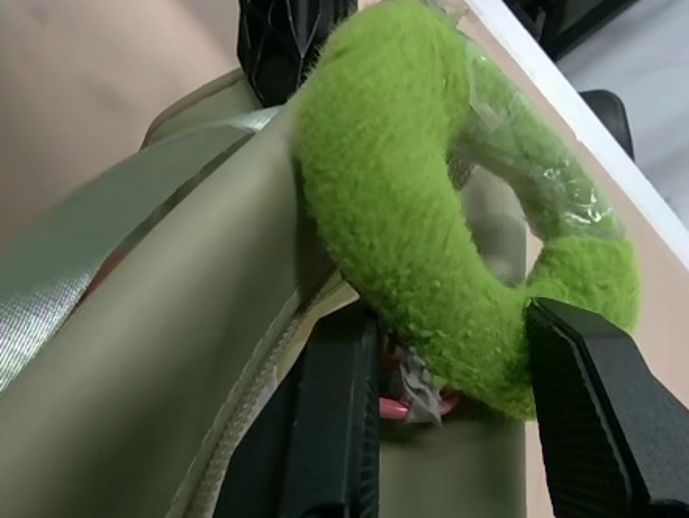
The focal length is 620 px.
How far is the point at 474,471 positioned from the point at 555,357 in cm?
4.0

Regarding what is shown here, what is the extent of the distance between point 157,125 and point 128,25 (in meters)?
0.15

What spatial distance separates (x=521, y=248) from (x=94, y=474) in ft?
0.30

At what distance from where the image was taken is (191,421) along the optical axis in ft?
0.25

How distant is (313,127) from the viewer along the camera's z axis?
89 millimetres

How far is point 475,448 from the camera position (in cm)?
11.2

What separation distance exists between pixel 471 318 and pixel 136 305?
0.04 metres

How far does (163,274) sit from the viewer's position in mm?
77

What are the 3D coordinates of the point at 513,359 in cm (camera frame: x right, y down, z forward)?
(2.5, 1.5, 9.1)

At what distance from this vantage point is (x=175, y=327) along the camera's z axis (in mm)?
76

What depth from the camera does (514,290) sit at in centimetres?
9.9

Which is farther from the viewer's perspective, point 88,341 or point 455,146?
point 455,146

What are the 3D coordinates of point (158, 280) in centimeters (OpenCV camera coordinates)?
(-2.2, 0.3, 7.6)

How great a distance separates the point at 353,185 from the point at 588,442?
0.147 ft

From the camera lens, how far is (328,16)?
0.545ft

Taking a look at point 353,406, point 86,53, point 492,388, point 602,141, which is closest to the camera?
point 353,406

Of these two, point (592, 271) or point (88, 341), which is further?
point (592, 271)

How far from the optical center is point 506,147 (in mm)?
104

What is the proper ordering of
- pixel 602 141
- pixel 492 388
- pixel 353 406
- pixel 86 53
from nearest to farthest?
pixel 353 406
pixel 492 388
pixel 86 53
pixel 602 141

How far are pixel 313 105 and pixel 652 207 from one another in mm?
766

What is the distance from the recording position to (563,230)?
109 millimetres

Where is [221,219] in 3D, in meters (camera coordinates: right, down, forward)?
(-0.016, -0.005, 0.084)

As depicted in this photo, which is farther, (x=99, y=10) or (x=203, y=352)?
(x=99, y=10)
